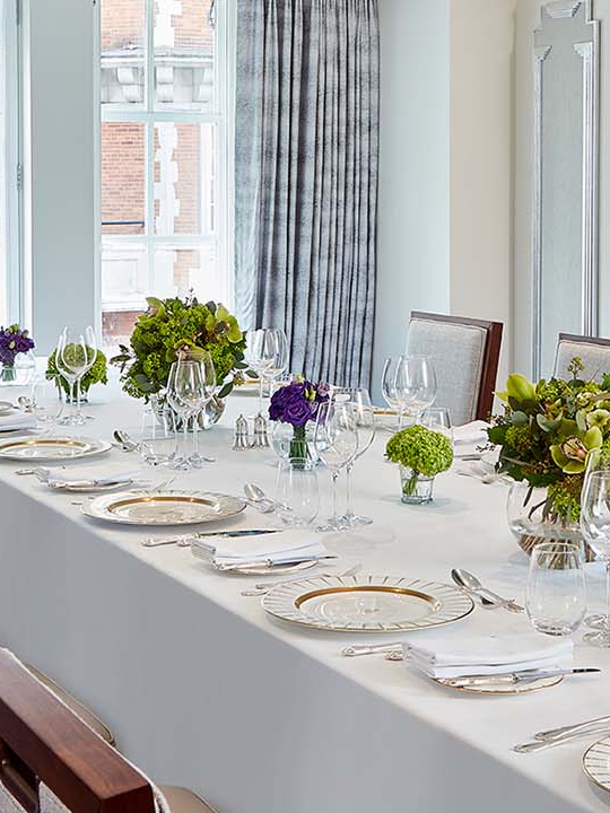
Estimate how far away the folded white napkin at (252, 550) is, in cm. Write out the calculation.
Endpoints: (193, 550), (324, 545)
Physical size ≈ 19.9 cm
Apparent size = √((324 - 193)² + (550 - 545)²) = 131 px
Focal length ≈ 1660 px
Depth = focal length × physical size / apparent size = 1660 × 19.9 / 131 = 252.2 cm
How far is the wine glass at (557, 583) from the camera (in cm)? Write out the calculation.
Endpoints: (557, 540), (557, 636)
Physical size ≈ 11.4 cm
Apparent size = 636 - 540 = 96 px
Depth = focal length × physical size / apparent size = 1660 × 11.4 / 96 = 197.1 cm
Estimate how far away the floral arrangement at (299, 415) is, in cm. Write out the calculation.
Endpoints: (322, 383), (294, 467)
Physical size ≈ 15.7 cm
Apparent size = √((322 - 294)² + (467 - 383)²) = 89 px
Depth = focal length × physical size / apparent size = 1660 × 15.7 / 89 = 292.8 cm
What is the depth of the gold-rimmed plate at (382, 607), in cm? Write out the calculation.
Endpoints: (260, 603), (476, 603)
Physical size ≈ 29.2 cm
Apparent size = 476 - 260 = 216 px
Depth = focal length × physical size / apparent size = 1660 × 29.2 / 216 = 224.4 cm
